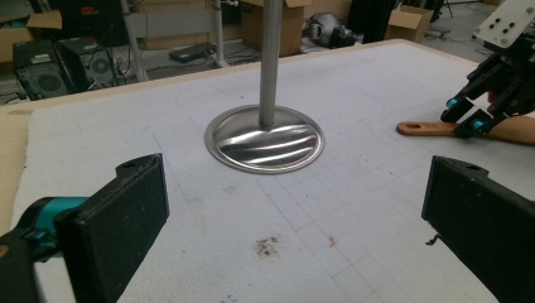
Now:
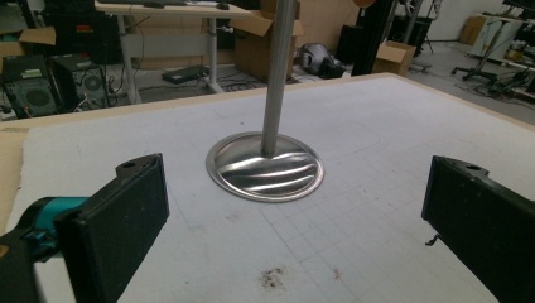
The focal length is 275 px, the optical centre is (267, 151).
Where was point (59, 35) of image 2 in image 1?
[66, 19]
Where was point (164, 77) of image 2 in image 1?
[171, 56]
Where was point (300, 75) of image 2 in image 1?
[310, 47]
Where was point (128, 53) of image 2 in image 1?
[133, 33]
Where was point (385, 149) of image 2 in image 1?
[390, 118]
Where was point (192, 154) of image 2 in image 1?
[191, 129]
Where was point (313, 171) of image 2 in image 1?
[312, 143]
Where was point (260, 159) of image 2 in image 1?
[259, 133]
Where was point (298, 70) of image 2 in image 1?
[307, 42]
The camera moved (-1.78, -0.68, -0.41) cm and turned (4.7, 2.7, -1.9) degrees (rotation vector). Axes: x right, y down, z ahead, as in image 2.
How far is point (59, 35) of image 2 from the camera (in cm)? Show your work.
Same point in image 1: (66, 19)
Lens distortion: small
Corrected for the turn = (66, 19) rotated by (-4.7, -2.7, 1.9) degrees = (58, 35)
Disparity in x = 58 - 59 = -1 px, too small to triangulate
Estimated depth ≈ 217.3 cm
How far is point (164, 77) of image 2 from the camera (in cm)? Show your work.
Same point in image 1: (171, 56)
Lens distortion: small
Corrected for the turn = (171, 56) rotated by (-4.7, -2.7, 1.9) degrees = (162, 76)
Disparity in x = 162 - 164 = -2 px, too small to triangulate
Estimated depth ≈ 225.6 cm
